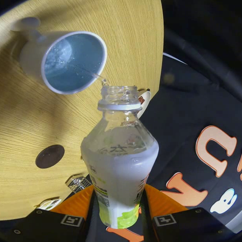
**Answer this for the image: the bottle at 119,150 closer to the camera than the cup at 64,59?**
yes

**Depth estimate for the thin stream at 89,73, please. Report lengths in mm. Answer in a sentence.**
Seen from the camera, the thin stream at 89,73 lies at a depth of 145 millimeters.

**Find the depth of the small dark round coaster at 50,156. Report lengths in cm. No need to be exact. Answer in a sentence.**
The camera is separated from the small dark round coaster at 50,156 by 34 centimeters.

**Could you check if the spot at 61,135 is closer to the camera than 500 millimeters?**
yes

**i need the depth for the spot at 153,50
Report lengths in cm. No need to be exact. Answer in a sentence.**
The z-distance from the camera to the spot at 153,50 is 38 centimeters.

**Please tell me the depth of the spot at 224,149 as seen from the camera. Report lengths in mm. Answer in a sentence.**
From where the picture was taken, the spot at 224,149 is about 587 millimeters away.

